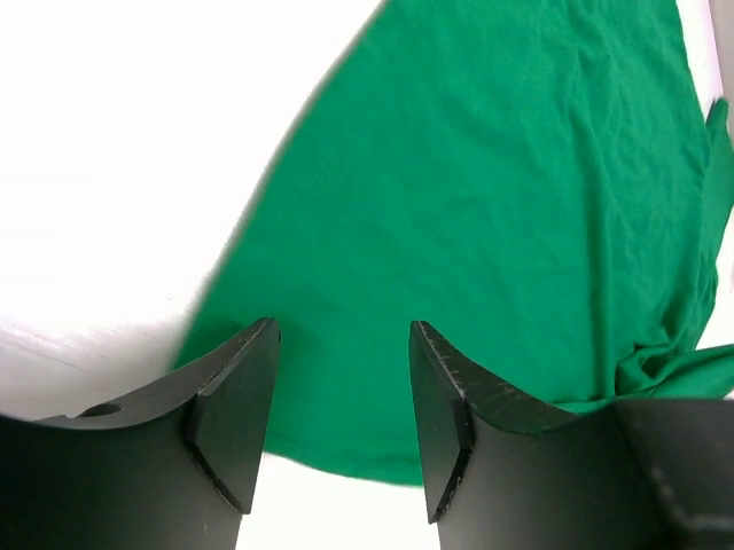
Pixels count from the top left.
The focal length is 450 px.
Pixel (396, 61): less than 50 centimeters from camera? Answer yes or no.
Yes.
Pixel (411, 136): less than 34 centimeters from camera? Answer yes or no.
Yes.
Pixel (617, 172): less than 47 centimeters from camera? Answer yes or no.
Yes.
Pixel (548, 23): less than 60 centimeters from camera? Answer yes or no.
Yes.
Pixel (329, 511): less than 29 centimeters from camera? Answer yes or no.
Yes.
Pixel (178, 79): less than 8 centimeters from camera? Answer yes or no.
No.
